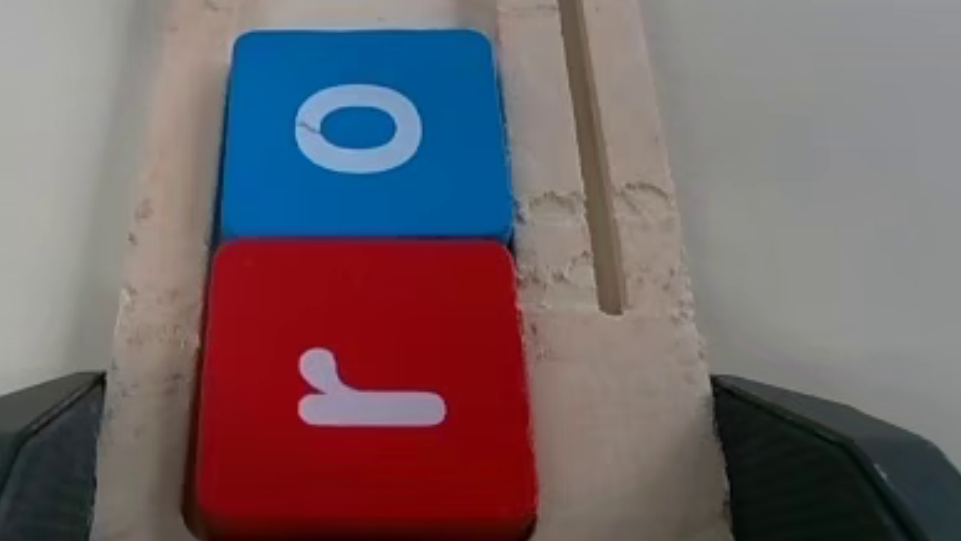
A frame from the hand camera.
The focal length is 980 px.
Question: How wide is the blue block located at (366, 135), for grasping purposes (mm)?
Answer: 30 mm

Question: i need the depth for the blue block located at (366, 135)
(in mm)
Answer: 107 mm

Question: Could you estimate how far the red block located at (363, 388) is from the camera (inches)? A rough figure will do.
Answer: 4 in

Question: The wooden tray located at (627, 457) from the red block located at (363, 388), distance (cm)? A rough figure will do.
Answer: 3 cm

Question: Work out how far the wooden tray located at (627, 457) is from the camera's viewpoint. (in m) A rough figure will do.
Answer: 0.09 m

